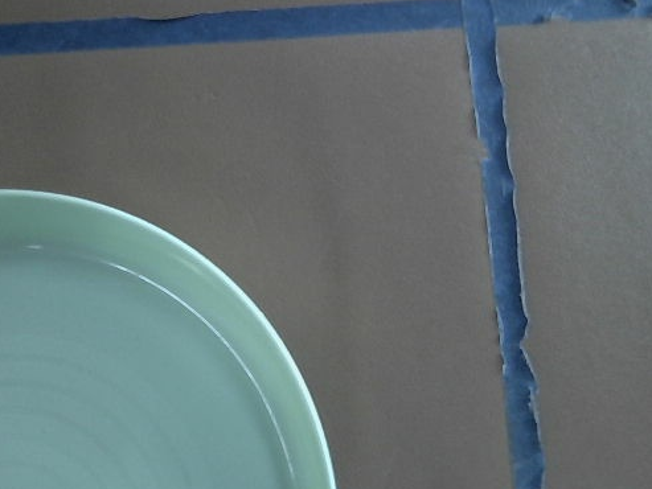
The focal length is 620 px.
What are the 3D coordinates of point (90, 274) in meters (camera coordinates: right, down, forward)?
(-0.067, 0.008, 0.172)

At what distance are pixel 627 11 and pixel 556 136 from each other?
4.8 cm

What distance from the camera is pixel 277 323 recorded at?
0.586ft

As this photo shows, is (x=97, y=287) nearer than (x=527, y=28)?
Yes

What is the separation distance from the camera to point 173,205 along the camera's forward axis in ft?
0.587

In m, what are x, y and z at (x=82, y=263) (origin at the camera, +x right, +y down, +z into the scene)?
(-0.069, 0.005, 0.172)

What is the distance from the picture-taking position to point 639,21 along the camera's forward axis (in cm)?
19.8

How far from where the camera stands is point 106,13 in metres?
0.182

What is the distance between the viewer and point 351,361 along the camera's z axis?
0.180 metres

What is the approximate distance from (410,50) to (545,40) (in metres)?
0.043

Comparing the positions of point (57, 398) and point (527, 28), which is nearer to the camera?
point (57, 398)

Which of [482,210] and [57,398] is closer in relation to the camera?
[57,398]

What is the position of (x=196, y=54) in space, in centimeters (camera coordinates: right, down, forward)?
(-3.9, -5.8, 18.4)

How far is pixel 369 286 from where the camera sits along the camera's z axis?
7.18 inches

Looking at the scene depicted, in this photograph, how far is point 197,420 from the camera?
0.559ft

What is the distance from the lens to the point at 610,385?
0.612 feet

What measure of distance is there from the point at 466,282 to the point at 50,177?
0.415ft

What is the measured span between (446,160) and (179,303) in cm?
9.0

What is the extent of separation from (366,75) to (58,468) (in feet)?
0.472

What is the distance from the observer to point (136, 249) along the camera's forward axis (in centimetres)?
17.2

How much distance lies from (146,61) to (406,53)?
0.079m
